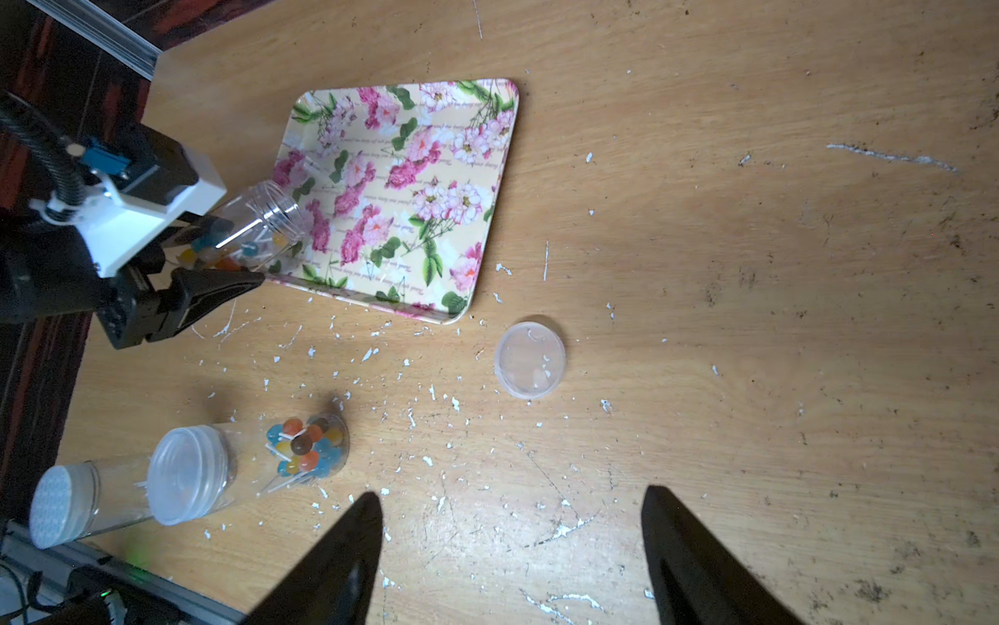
camera depth of the flowered tray at pixel column 390, row 163 (inches):
14.2
the jar at pixel column 220, row 465 real width (inches):
2.1
point-to-point distance the lid at pixel column 189, row 465–the flowered tray at pixel column 390, row 163 (inches):
11.1
the jar at pixel column 220, row 465 camera distance (inches):
8.9
